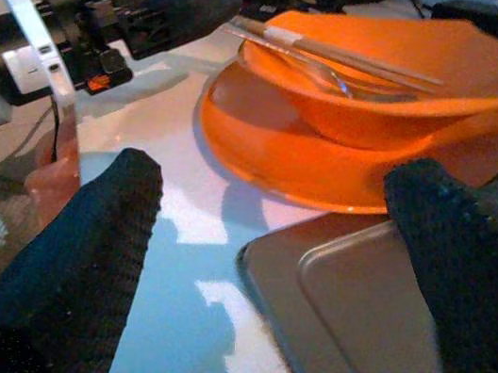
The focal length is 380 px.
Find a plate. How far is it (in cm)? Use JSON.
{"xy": [256, 133], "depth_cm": 26.4}
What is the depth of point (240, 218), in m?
0.207
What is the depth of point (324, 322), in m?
0.153
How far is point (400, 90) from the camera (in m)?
0.279
